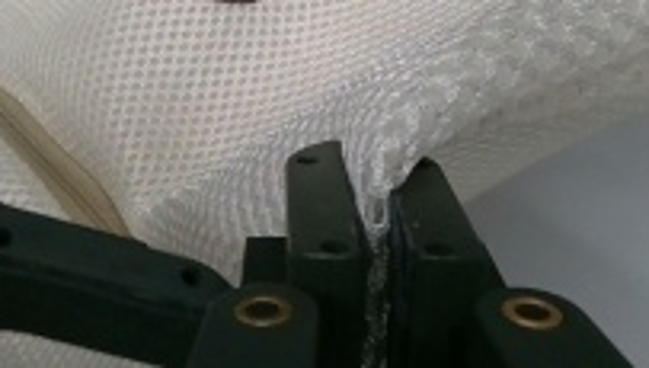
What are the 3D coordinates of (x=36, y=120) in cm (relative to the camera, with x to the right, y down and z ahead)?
(-9.9, -2.2, 23.4)

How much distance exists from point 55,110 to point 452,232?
0.184m

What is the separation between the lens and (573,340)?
68mm

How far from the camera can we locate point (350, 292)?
0.080 meters

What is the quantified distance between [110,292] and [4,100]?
0.544ft

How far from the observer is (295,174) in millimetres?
99

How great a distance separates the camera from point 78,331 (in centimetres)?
11.1

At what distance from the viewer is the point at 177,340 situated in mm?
104

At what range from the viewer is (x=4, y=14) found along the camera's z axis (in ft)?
0.850

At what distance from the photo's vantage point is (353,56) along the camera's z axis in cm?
21.3

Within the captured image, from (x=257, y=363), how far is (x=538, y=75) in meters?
0.067

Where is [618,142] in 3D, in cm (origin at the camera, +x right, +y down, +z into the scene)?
(7.8, -1.1, 18.7)

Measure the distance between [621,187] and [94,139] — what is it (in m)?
0.157

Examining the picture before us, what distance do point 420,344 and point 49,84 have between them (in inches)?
7.64

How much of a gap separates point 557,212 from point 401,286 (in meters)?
0.112

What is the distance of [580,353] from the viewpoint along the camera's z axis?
66mm

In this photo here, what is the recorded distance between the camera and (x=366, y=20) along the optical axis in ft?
0.714

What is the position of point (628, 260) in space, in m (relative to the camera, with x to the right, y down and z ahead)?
(0.075, 0.019, 0.174)
